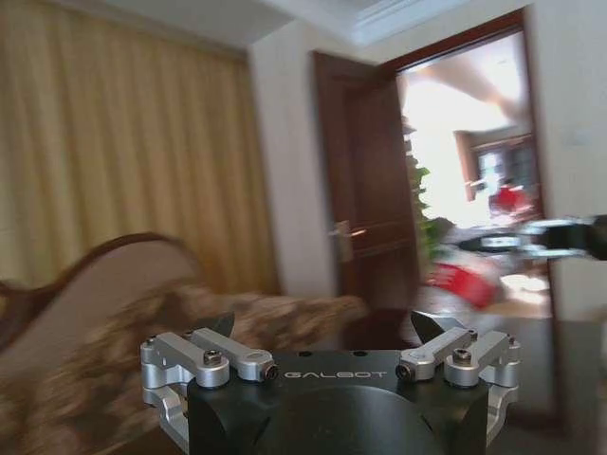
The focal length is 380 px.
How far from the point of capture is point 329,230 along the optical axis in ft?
7.396

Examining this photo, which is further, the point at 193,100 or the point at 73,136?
the point at 193,100

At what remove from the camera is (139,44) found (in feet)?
7.699

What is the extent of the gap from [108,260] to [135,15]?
153.0 centimetres

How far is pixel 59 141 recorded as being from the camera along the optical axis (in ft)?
6.376

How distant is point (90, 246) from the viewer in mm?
2022

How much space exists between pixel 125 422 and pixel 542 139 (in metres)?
2.469

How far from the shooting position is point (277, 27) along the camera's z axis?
2322mm

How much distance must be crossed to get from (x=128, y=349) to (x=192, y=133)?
66.71 inches

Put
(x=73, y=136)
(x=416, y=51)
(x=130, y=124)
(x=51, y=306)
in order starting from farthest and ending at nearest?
(x=416, y=51) > (x=130, y=124) > (x=73, y=136) > (x=51, y=306)

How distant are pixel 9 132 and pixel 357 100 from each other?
1.880m

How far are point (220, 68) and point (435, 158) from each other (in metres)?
1.748

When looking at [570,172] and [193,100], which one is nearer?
[570,172]

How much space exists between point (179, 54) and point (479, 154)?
2.151 m

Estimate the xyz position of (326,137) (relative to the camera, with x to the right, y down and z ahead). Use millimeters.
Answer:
(124, -555, 2186)

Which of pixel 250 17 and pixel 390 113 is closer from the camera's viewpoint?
pixel 250 17

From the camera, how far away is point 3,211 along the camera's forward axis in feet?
5.549

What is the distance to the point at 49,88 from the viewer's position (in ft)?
6.329

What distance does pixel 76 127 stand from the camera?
2033 millimetres

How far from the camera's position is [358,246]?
229.3 centimetres

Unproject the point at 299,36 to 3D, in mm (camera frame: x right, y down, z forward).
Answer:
(-38, -1194, 2259)

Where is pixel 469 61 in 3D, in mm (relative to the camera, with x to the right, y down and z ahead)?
(1065, -1112, 2400)

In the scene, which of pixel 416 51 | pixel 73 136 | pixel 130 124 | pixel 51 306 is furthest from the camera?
pixel 416 51
